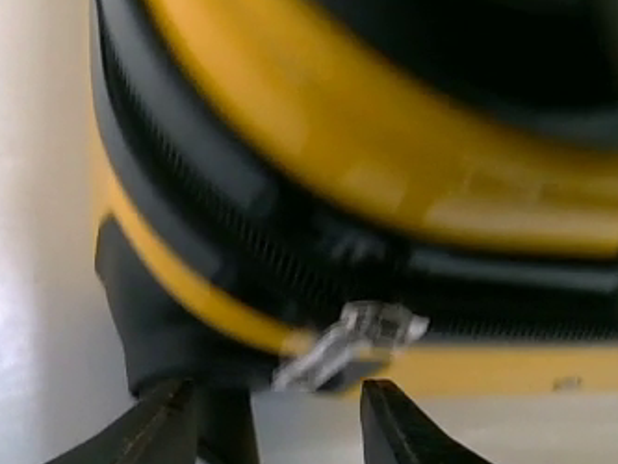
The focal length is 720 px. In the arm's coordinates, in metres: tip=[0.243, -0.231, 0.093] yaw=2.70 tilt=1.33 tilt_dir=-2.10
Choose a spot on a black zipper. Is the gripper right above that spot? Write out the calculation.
Black zipper: pixel (218, 182)
Going straight down, the gripper lands at: (268, 392)
Gap right in the picture ≈ -0.023 m
Gap up in the picture ≈ 0.018 m
Picture right, in the arm's axes = (cos(yaw), sin(yaw)) = (cos(2.70), sin(2.70)) = (-0.904, 0.427)
Picture up, in the arm's axes = (-sin(yaw), cos(yaw)) = (-0.427, -0.904)
Move = gap right * picture right + gap up * picture up = -0.023 * (-0.904, 0.427) + 0.018 * (-0.427, -0.904) = (0.013, -0.026) m
Target = tip + move = (0.243, -0.231) + (0.013, -0.026) = (0.256, -0.257) m
Length of the move = sqrt(0.013^2 + (-0.026)^2) = 0.029 m
Lined up (within 0.02 m)? 0.029 >= 0.02, so no
